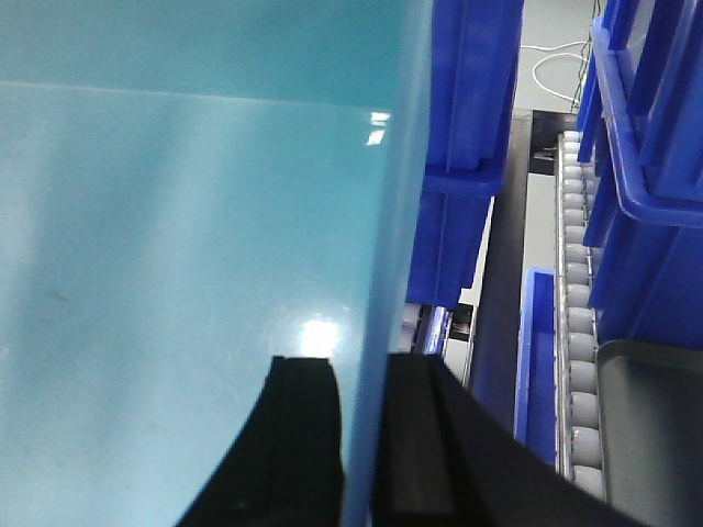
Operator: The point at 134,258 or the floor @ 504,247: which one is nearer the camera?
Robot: That's the point at 134,258.
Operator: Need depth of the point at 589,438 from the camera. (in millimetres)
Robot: Its depth is about 464 millimetres.
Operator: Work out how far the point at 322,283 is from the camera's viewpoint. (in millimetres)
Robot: 217 millimetres or so.
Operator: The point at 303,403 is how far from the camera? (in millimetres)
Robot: The camera is 93 millimetres from the point at 303,403.
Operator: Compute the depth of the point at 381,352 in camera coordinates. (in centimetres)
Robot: Estimated at 10.3 centimetres.
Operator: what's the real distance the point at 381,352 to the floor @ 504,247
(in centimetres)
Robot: Just about 50.6 centimetres.
